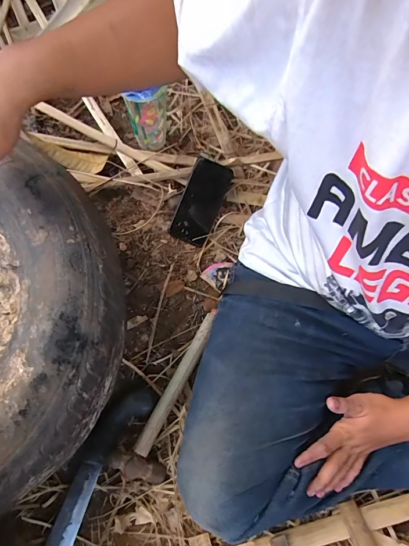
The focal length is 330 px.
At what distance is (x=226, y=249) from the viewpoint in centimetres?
65.9

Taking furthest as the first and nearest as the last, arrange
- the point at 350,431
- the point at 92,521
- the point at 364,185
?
the point at 92,521 → the point at 350,431 → the point at 364,185

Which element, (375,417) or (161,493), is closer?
(375,417)

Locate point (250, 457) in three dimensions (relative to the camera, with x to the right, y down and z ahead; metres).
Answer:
(0.053, 0.214, 0.363)

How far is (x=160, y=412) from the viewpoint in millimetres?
497

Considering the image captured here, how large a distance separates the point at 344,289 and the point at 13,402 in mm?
379

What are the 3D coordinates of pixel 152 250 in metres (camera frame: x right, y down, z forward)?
(-0.103, -0.040, 0.643)

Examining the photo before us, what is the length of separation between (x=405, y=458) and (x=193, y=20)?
623mm

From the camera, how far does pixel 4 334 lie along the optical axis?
404 millimetres

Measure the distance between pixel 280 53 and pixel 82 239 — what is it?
28.2 centimetres

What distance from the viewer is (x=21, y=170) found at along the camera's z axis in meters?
0.437

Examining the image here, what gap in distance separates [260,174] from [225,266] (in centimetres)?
22.7

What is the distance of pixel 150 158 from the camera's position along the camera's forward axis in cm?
68.1

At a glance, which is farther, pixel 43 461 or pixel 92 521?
pixel 92 521

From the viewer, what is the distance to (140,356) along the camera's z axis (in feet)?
1.837

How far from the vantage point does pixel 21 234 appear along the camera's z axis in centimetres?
41.2

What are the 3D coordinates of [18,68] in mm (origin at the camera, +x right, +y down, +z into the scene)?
(-170, -182, 312)

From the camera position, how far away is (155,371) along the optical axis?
55.3 cm

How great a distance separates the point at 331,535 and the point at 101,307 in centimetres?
47.3

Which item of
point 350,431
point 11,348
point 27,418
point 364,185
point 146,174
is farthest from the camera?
point 146,174

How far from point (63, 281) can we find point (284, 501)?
370mm

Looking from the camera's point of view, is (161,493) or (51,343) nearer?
(51,343)

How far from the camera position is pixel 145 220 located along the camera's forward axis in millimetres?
655
